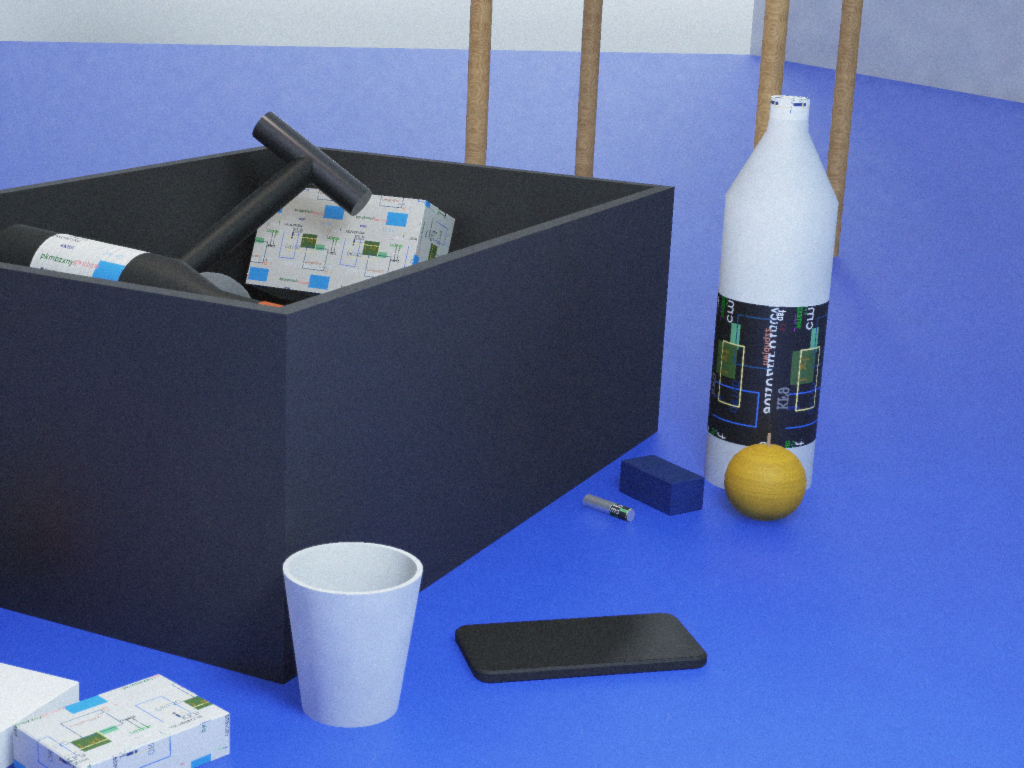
- Pick the nearer of the battery at (609,508) and the box at (343,243).
= battery
- Can you tell how much farther the camera is from the block at (661,485) than from the phone at (578,647), in mm? Just the number.
= 262
- Guess how far the spot at pixel (169,739) is from the lens. (Unit: mm) Just the number.
= 845
